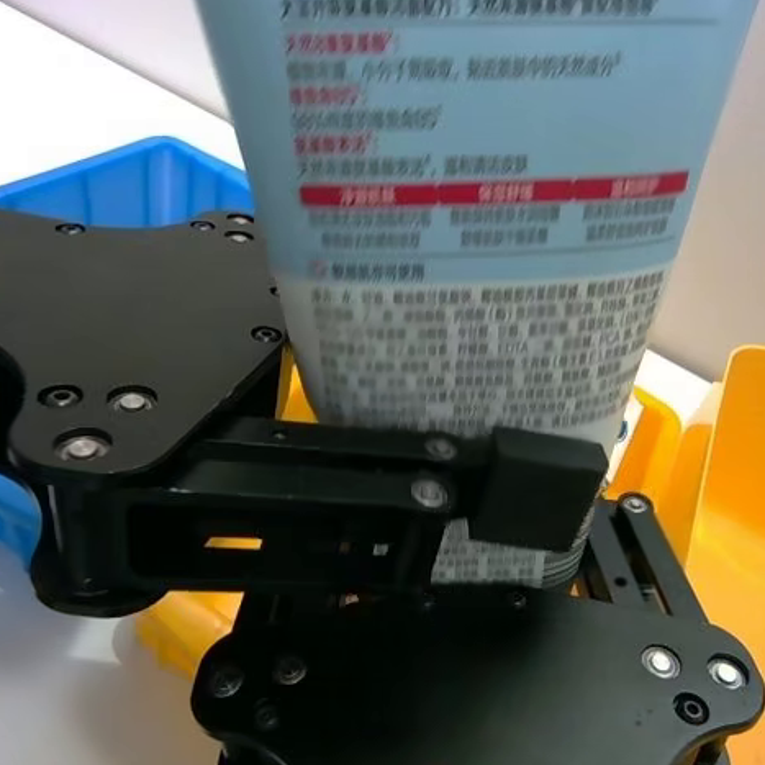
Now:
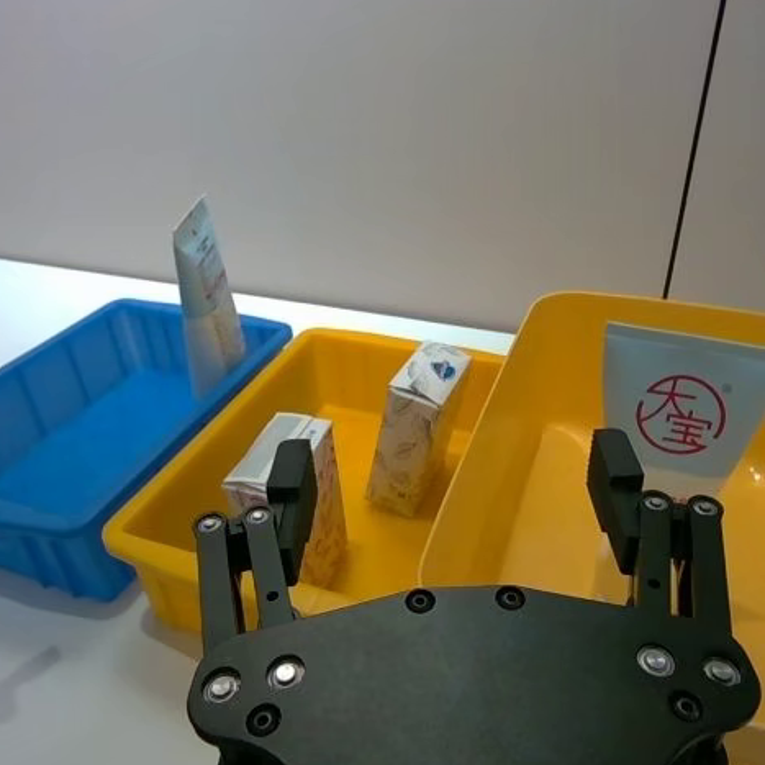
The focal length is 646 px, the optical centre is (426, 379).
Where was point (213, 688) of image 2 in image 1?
on the gripper
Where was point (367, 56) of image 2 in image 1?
out of view
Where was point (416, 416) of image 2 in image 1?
hidden
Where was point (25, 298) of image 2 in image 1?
[34, 76]
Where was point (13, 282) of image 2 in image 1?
[22, 47]
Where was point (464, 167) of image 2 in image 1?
hidden
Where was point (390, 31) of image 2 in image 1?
out of view
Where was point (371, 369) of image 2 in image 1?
hidden
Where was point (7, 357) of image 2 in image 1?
out of view
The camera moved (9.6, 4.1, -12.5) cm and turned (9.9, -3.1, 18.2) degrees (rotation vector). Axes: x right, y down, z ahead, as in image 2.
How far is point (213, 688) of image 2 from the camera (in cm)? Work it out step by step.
Same point in image 1: it moves with the camera, so can't triangulate
Estimated depth ≈ 10.7 cm
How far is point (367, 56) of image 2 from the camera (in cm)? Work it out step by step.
Same point in image 1: out of view, so can't triangulate
Estimated depth ≈ 52.5 cm
